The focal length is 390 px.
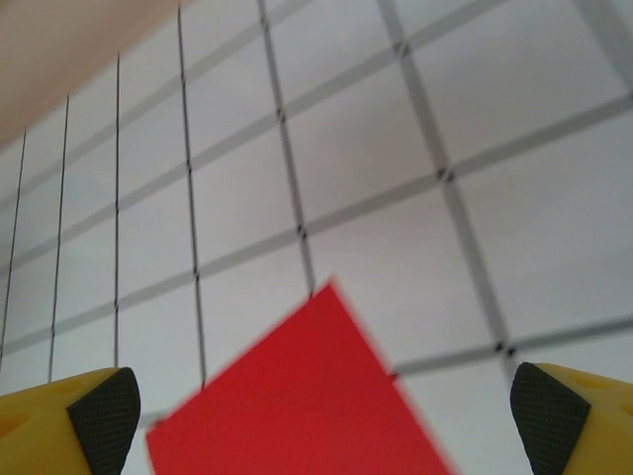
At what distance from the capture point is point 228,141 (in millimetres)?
326

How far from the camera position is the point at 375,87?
266 millimetres

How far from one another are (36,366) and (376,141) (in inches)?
15.64

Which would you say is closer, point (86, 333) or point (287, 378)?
point (287, 378)

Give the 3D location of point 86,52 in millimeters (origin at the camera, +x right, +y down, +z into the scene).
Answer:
(-282, -231, 474)

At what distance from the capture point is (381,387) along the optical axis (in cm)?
21.7

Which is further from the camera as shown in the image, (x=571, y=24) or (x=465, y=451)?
(x=571, y=24)

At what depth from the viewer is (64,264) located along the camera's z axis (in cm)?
40.7

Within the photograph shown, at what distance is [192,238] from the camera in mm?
320

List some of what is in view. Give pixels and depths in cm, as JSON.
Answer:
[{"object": "red sheet", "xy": [298, 397], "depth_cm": 24.1}]

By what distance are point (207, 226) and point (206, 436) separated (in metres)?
0.155

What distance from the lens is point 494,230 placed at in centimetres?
20.8

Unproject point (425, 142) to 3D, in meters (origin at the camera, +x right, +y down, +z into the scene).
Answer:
(0.067, -0.061, 0.239)

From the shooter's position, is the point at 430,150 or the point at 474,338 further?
the point at 430,150

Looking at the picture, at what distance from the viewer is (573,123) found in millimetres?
201

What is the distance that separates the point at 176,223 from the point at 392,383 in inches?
8.73

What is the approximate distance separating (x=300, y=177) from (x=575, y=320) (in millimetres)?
185

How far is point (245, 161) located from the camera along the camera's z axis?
1.017 ft
